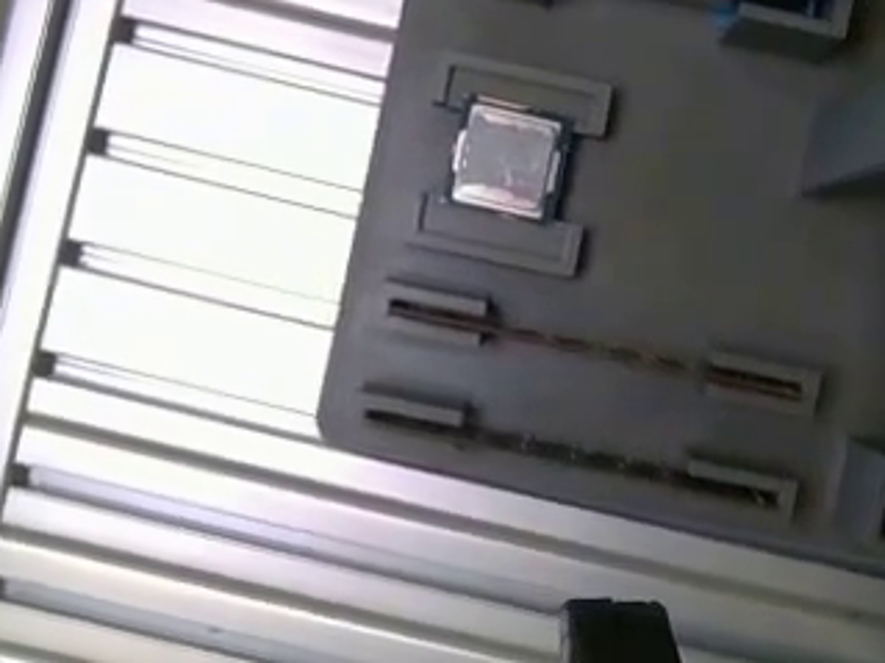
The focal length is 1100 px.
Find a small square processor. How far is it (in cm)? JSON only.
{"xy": [509, 159], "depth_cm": 35.8}
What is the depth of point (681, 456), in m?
0.369
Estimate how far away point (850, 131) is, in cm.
31.9
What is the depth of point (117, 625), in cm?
37.7
